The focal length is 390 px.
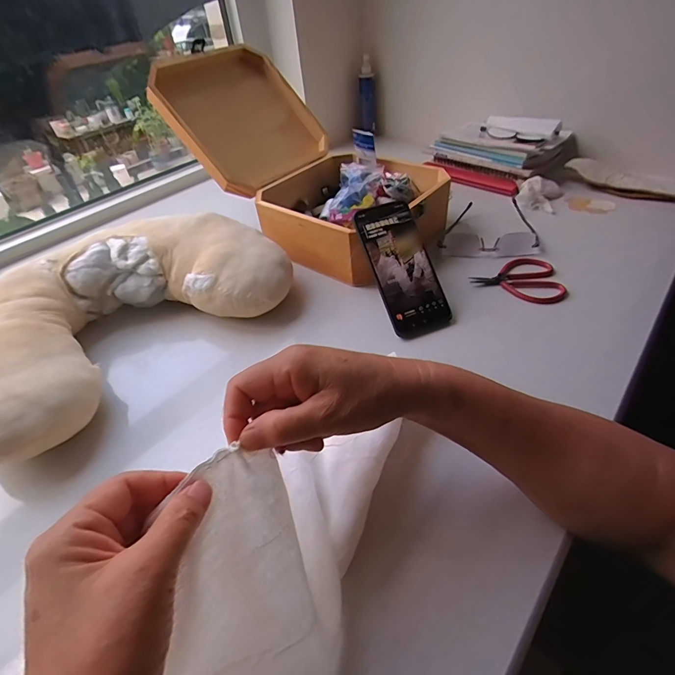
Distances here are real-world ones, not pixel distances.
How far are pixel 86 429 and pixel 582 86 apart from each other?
752mm

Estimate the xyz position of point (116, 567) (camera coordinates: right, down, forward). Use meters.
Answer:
(-0.096, 0.100, 0.168)

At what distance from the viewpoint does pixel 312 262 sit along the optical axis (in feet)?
1.882

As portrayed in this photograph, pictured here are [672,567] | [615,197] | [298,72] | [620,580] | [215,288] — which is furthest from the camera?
[298,72]

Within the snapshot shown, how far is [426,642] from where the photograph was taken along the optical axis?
0.816ft

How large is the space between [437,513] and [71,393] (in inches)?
14.02

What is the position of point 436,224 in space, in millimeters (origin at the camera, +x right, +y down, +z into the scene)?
(162, -184, 627)

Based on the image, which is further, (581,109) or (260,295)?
(581,109)

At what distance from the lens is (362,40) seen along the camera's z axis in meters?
0.962

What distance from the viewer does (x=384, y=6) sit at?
2.785 feet

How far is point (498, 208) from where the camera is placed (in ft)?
2.337

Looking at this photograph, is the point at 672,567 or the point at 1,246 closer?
the point at 672,567

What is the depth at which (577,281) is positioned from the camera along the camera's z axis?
865 mm

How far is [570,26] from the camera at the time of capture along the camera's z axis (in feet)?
1.473

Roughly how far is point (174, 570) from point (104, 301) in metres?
0.441

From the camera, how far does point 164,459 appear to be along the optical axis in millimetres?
581

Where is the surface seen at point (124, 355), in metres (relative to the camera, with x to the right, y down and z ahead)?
(-0.306, 0.026, 0.555)

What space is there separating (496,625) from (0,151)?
166.4 cm

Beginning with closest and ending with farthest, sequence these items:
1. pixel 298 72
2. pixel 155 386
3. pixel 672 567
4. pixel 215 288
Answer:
pixel 672 567 < pixel 215 288 < pixel 155 386 < pixel 298 72

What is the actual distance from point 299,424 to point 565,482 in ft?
0.612

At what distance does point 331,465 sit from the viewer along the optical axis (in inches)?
12.94

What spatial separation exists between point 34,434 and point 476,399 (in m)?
0.375

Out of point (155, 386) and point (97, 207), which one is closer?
point (155, 386)
